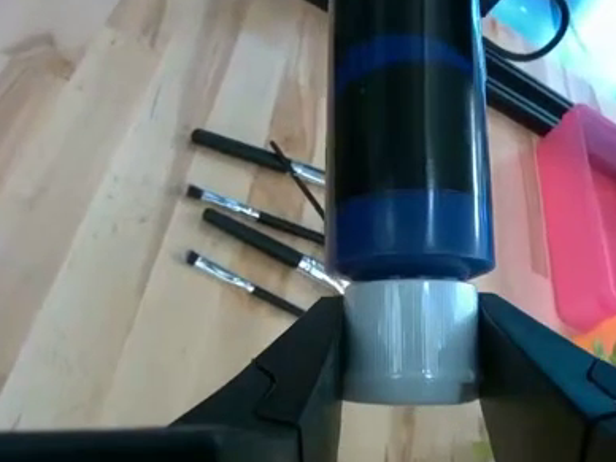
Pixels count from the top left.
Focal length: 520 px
Input: Distance between the spot at pixel (172, 137) and the blue bottle at pixel (404, 113) please
Use cm. Just the number.
Output: 30.6
Input: how far is the spot at pixel (358, 145) from the spot at pixel (13, 270) in real life
Use cm. Just the number.
Output: 26.0
Input: How far off is the spot at pixel (299, 440) from whoever took this picture in cm? Just the number.
Output: 6.1
Input: Roughly how far is the spot at pixel (313, 19) from the spot at pixel (599, 80) in the actual scene in cm? Just the number.
Output: 302.7
Input: quick q: the spot at pixel (224, 356) farther from cam than the blue bottle at pixel (404, 113)? Reply YES or NO.
Output: YES
Input: At what distance from the camera does the spot at pixel (13, 270) appear in cm? Just the number.
Output: 29.3
Input: What's the range from the camera to the spot at pixel (313, 19) in cm? Just the number.
Output: 50.9
